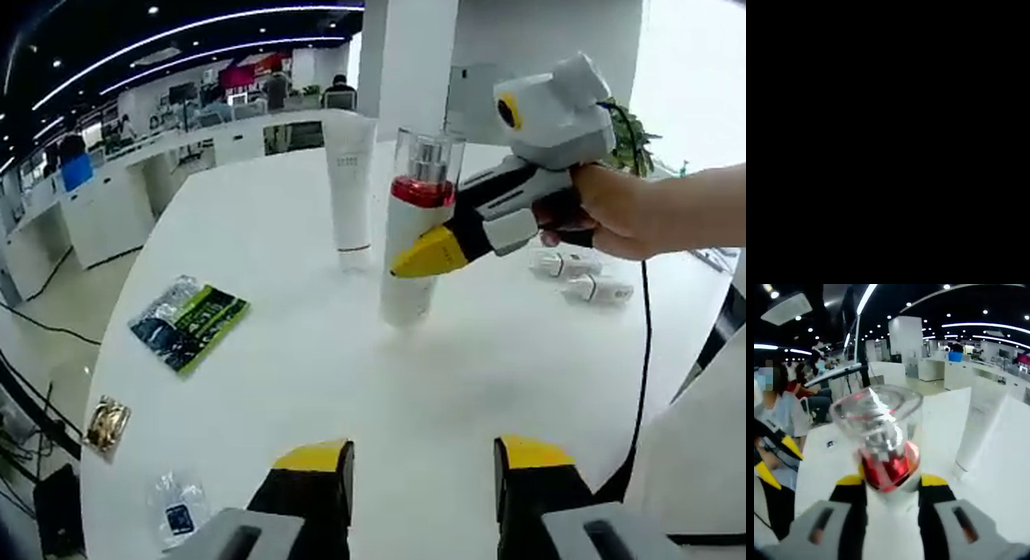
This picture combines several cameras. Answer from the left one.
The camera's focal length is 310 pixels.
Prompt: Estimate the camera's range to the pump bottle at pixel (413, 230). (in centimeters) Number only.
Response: 20.0

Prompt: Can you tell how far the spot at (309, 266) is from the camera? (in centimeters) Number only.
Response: 39.8

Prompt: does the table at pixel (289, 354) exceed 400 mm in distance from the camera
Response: no

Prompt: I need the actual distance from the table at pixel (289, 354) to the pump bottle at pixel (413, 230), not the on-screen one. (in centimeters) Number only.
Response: 16.8

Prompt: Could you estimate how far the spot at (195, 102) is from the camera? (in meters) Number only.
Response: 3.977

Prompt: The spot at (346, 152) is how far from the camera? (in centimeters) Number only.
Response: 30.5

